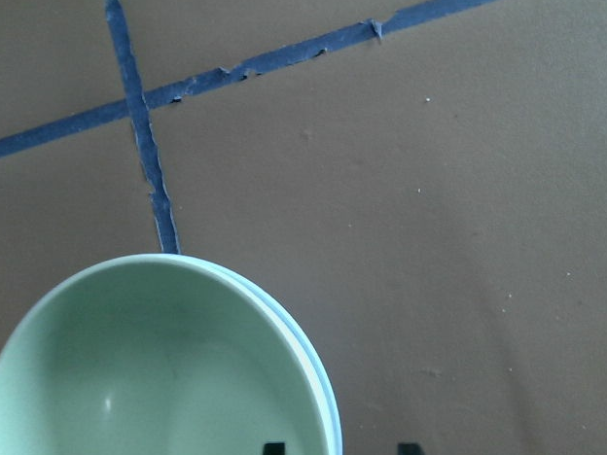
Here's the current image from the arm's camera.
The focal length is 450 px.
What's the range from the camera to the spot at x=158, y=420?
Around 8.2 inches

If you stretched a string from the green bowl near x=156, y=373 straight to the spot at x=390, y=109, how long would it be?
Around 6.6 inches

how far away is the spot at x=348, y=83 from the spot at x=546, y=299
Around 5.4 inches

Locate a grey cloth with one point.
Not visible

